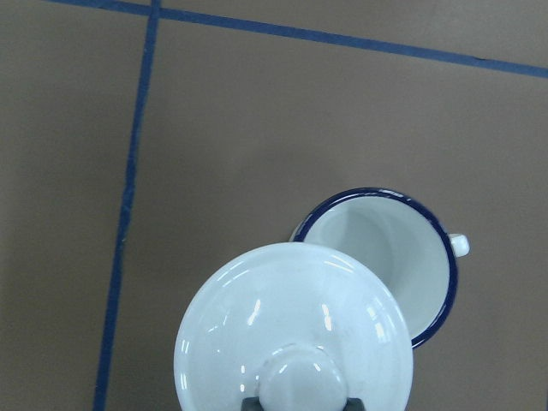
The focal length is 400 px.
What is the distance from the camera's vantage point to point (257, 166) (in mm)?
353

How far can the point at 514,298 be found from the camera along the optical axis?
358mm

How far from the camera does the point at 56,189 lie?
0.343 meters

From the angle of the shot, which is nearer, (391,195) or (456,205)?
(391,195)

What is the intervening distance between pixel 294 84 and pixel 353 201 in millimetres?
150

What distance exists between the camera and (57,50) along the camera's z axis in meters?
0.347

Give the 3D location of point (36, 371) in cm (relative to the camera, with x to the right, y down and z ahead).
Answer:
(-19.9, 13.7, 33.1)

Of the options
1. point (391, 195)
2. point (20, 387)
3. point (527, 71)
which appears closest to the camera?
point (391, 195)

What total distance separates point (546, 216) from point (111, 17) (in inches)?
17.02

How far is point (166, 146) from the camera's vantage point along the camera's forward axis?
0.350 m

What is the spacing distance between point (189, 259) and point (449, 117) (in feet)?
0.877

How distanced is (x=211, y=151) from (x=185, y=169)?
28mm

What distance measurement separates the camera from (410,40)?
366 millimetres

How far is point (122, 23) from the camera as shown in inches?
13.85

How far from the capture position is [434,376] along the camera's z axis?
13.75 inches

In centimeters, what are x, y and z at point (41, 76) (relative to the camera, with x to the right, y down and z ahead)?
(-20.3, -11.4, 34.6)

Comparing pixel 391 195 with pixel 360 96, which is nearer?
pixel 391 195

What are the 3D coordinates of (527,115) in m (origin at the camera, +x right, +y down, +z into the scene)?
(0.235, -0.086, 0.368)

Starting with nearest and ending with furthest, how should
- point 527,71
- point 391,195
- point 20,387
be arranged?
point 391,195, point 20,387, point 527,71

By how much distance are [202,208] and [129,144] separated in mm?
85

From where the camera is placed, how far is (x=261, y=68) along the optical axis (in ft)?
1.172

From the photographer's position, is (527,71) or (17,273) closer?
(17,273)

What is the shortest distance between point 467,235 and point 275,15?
264mm
